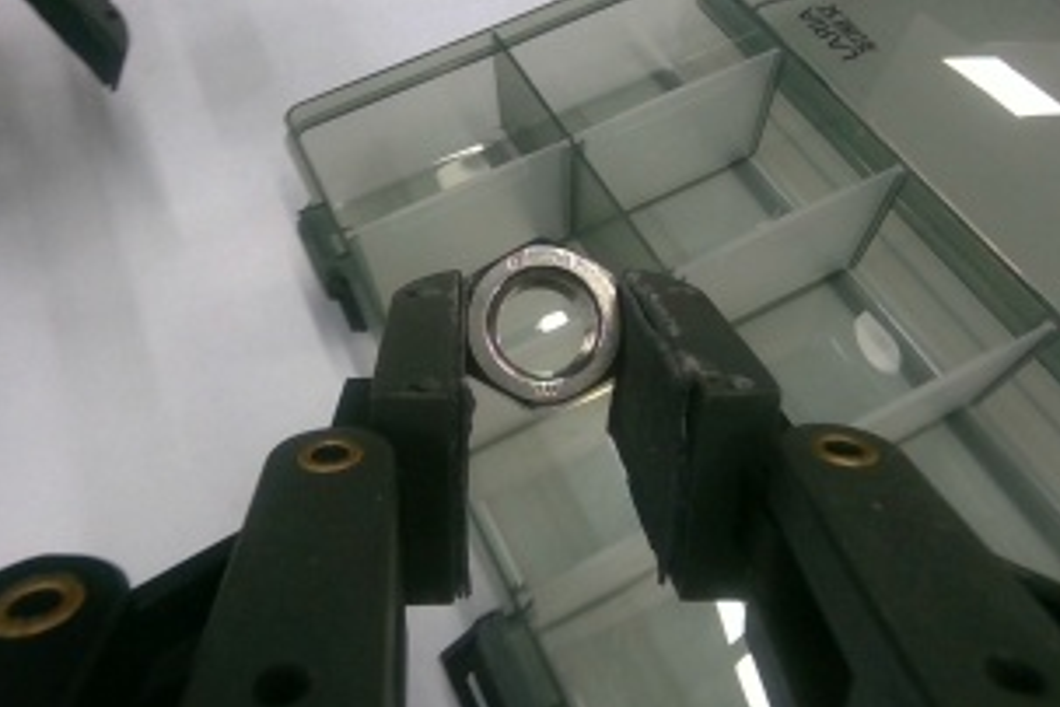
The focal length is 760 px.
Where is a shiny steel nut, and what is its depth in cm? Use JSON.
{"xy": [536, 274], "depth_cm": 9.8}
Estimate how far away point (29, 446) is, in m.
0.217
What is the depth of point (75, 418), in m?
0.219
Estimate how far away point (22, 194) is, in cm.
26.2
